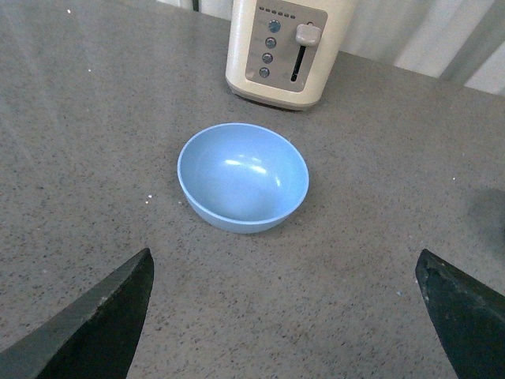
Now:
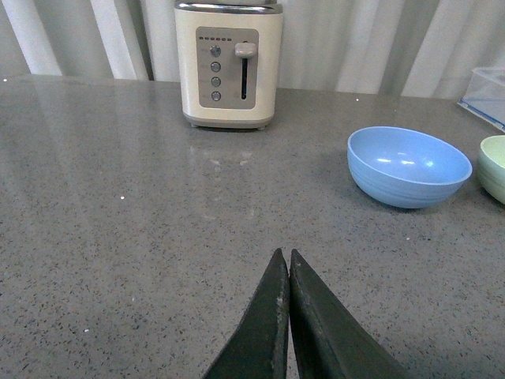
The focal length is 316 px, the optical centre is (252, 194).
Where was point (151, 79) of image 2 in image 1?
[196, 9]
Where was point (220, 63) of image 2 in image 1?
[276, 40]
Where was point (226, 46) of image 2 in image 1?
[288, 23]
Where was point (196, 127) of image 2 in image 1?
[236, 95]
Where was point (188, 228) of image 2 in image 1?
[213, 228]
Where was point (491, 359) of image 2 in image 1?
out of view
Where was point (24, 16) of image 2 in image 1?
out of view
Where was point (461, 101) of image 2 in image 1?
out of view
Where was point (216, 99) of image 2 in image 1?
[263, 76]
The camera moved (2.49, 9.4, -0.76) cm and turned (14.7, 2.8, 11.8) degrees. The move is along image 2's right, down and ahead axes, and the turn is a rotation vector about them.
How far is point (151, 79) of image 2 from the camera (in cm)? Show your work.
Same point in image 1: (196, 9)
Lens distortion: small
Corrected for the turn = (196, 9) rotated by (-14.7, -2.8, -11.8) degrees = (161, 118)
Shift in y = 118 − 79 = 39 px
Pixels from centre = 118 − 194 = -76 px
Depth = (focal length × move down − pixels from centre × move ahead) / shift = (316 × 9.4 − (-76) × (-0.76)) / 39 = (2970.4 − 57.76) / 39 = 2912.64 / 39 = 74.7 cm
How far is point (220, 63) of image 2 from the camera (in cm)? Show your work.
Same point in image 1: (276, 40)
Lens distortion: small
Corrected for the turn = (276, 40) rotated by (-14.7, -2.8, -11.8) degrees = (238, 131)
Shift in y = 131 − 63 = 68 px
Pixels from centre = 131 − 194 = -63 px
Depth = (focal length × move down − pixels from centre × move ahead) / shift = (316 × 9.4 − (-63) × (-0.76)) / 68 = (2970.4 − 47.88) / 68 = 2922.52 / 68 = 43.0 cm
